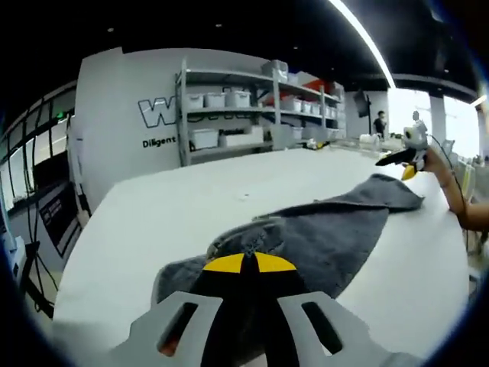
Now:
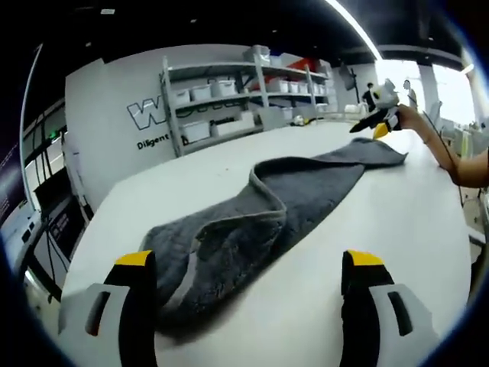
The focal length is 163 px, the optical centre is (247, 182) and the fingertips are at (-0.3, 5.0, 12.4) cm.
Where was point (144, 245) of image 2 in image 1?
[158, 286]
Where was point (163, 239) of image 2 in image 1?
[183, 282]
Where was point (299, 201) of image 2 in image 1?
[336, 250]
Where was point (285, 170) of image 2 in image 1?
[318, 211]
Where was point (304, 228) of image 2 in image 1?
[346, 281]
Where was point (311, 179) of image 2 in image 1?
[344, 223]
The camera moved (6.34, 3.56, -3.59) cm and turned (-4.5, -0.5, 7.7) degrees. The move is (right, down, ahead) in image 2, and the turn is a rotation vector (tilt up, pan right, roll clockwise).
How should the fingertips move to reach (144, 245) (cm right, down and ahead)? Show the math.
Same point in image 1: (158, 286)
Lens distortion: too large to triangulate
Estimated depth ≈ 19.8 cm
Right of the camera ≈ -15.9 cm
Down from the camera ≈ 9.5 cm
Offset = (right, down, depth) − fingertips = (-15.9, 9.5, 19.8) − (-0.3, 5.0, 12.4) = (-15.6, 4.5, 7.4) cm
Between the fingers? no
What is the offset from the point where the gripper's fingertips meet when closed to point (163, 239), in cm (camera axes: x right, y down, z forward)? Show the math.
Same point in image 1: (183, 282)
Lens distortion: too large to triangulate
Estimated depth ≈ 20.8 cm
Right of the camera ≈ -12.6 cm
Down from the camera ≈ 8.5 cm
Offset = (right, down, depth) − fingertips = (-12.6, 8.5, 20.8) − (-0.3, 5.0, 12.4) = (-12.3, 3.5, 8.4) cm
Between the fingers? no
